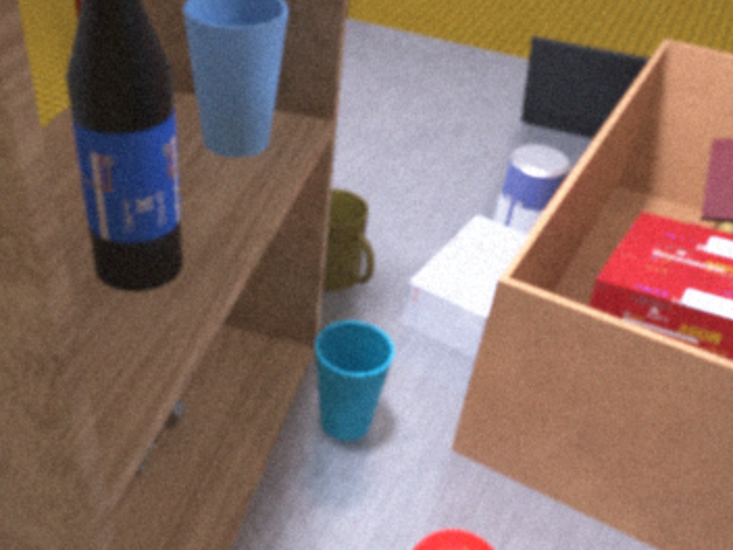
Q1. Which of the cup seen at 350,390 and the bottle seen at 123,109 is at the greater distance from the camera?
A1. The cup is further.

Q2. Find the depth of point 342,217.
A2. It's 1.004 m away.

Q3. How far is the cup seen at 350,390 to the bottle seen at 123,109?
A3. Estimated: 0.393 m.

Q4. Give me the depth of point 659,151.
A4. 1.180 m from the camera.

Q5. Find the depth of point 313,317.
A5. Close to 0.854 m.

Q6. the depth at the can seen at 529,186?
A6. Estimated at 1.046 m.

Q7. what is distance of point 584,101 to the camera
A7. 1.262 m from the camera.

